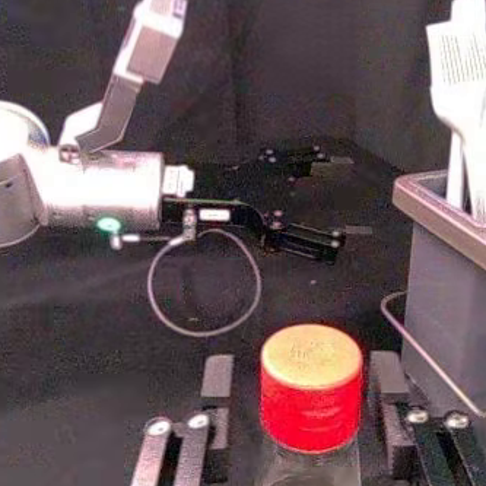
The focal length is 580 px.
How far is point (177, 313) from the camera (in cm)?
47.4
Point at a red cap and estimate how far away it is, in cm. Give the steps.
Position in the image: (308, 378)
Edges: (309, 451), (312, 324)
Size in pixels = sqrt((312 - 309)**2 + (451 - 324)**2) = 127 px
Physical size ~ 3.0 cm
Depth = focal length * physical size / size in pixels = 580 * 3.0 / 127 = 13.7 cm
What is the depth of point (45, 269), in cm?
53.5
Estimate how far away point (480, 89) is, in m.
0.28
